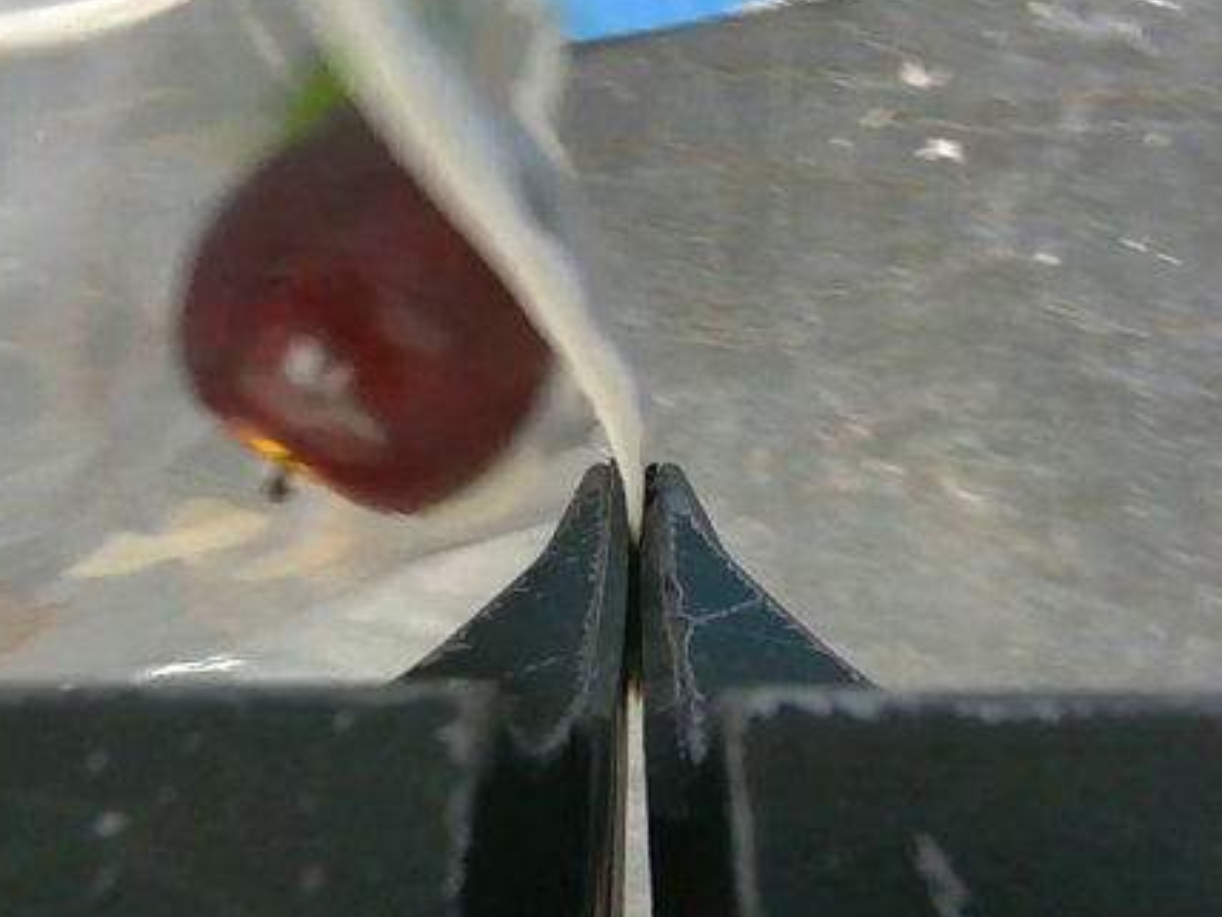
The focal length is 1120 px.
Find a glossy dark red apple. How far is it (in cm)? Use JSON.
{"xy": [355, 341], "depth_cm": 21.1}
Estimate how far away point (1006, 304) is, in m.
0.35
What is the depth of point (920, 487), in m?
0.35
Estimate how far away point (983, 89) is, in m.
0.34
